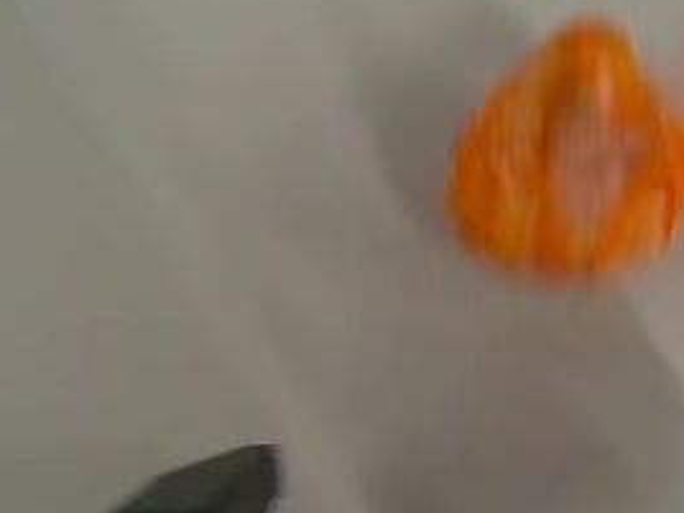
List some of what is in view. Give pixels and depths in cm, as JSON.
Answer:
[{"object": "orange-yellow lollipop", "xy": [575, 146], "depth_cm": 11.1}]

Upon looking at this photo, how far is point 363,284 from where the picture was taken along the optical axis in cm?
12.0

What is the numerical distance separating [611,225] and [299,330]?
0.038m

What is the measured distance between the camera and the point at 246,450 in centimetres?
9.2

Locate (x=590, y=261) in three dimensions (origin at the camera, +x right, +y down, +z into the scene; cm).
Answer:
(2.8, 0.0, 11.4)

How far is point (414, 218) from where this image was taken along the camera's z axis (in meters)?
0.123

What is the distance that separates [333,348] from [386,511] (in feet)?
0.066

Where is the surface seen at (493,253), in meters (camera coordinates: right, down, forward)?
(0.018, 0.000, 0.118)

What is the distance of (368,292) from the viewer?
0.392ft

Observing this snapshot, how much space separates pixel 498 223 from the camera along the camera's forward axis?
115 millimetres

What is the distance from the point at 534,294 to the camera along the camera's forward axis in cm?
11.8

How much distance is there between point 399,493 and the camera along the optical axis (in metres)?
0.110

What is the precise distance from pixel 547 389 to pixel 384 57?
4.7cm

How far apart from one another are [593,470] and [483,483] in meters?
0.013

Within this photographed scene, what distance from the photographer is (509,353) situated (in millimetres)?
116
